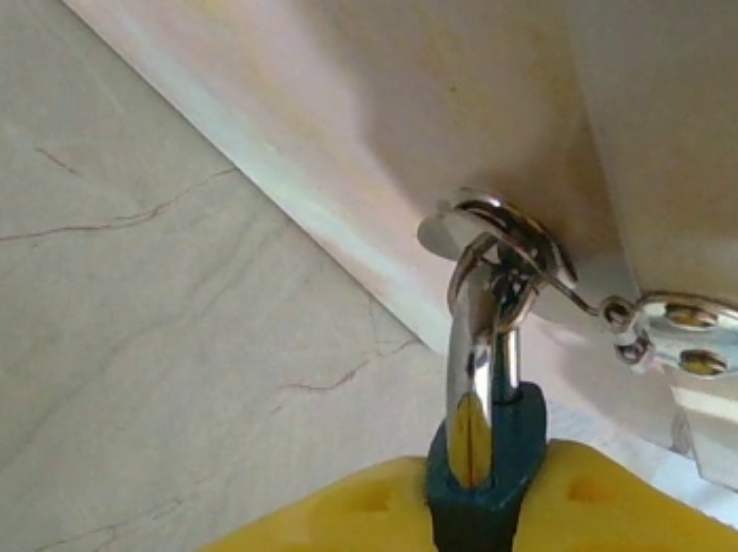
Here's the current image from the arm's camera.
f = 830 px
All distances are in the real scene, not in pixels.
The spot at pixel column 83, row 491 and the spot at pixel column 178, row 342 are 1 inch apart.
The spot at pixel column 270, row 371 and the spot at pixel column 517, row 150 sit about 4 inches from each other.
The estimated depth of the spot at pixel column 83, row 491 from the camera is 5 inches.
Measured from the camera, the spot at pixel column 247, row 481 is 6 inches away.
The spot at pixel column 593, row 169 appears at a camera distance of 3 inches.
